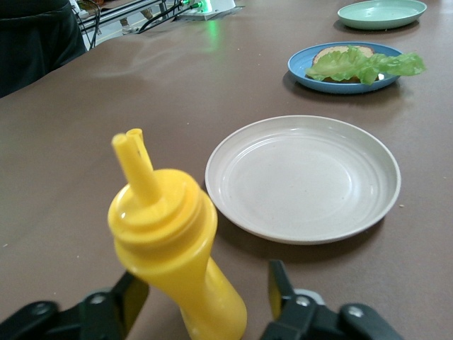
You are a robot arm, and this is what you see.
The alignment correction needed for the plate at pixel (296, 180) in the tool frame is 8.8 cm to the right and 3.3 cm up.
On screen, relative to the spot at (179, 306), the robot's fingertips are higher.
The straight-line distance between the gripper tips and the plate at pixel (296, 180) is 17.4 cm.
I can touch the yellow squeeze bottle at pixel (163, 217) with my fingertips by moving 1.3 cm to the left, 5.0 cm up and 5.9 cm back.
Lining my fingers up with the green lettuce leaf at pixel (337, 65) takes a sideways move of 19.0 cm to the right.
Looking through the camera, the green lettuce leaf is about 44.1 cm away.
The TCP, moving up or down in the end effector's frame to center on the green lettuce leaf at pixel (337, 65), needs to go 19.7 cm up.
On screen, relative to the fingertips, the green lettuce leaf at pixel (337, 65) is higher.
